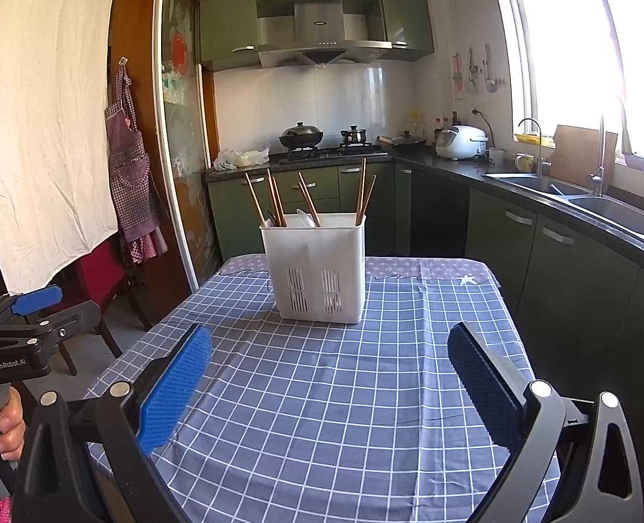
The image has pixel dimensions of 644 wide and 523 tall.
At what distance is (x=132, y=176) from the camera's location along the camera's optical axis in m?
1.128

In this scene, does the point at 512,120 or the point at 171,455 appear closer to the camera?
the point at 171,455

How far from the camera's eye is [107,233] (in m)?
1.077

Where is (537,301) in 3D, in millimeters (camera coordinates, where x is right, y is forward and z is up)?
(704, 761, -141)

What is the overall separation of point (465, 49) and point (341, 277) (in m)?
2.060

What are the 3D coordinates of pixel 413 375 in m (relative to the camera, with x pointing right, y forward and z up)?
(0.113, 0.331, -0.143)

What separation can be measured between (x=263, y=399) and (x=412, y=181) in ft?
5.270

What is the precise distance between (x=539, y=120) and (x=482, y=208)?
83.2 centimetres

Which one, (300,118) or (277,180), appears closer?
(277,180)

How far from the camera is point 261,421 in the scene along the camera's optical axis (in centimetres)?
28.9

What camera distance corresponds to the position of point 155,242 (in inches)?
53.27

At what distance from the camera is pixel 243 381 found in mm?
348

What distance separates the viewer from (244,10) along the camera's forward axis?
1.429 metres

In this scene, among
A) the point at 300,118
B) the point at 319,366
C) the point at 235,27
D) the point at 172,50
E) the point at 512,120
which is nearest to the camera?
the point at 319,366

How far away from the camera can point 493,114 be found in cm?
143.4

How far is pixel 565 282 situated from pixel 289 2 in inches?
92.87

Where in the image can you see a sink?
[604,207]

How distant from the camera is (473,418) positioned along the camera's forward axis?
25.6 centimetres

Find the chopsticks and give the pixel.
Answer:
(276,194)
